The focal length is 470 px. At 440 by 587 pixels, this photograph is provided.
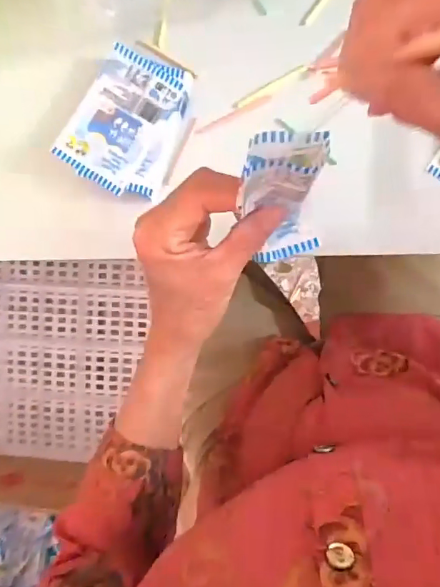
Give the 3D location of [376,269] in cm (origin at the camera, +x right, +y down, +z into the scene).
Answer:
(17.5, -2.6, 51.7)

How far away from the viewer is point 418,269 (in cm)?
49.0

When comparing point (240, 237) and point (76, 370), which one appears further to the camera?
point (76, 370)

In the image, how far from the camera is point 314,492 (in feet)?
0.914

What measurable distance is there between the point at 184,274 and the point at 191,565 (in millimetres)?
165

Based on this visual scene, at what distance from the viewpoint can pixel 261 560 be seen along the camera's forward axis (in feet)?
0.840

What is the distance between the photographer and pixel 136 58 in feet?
1.250

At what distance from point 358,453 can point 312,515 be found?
0.054 meters

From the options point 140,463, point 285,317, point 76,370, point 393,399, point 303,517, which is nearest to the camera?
point 303,517

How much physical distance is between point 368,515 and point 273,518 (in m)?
0.054

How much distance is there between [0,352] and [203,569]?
2.206 feet

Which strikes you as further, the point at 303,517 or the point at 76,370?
the point at 76,370

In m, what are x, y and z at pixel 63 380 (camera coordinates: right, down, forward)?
(-0.264, 0.148, 0.798)

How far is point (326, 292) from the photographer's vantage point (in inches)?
22.98

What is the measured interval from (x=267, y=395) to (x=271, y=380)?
0.023 meters

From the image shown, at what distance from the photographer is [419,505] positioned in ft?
0.832

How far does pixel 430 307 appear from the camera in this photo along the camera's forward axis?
1.628 ft

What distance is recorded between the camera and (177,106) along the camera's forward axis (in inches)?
15.04

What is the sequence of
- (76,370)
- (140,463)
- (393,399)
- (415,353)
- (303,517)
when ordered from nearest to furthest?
(303,517) < (140,463) < (393,399) < (415,353) < (76,370)

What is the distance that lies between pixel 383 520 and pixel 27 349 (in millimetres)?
681

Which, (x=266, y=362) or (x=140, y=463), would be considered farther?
(x=266, y=362)

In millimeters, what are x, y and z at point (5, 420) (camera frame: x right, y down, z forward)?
(-368, 219, 810)

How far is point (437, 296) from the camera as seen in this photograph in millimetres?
493
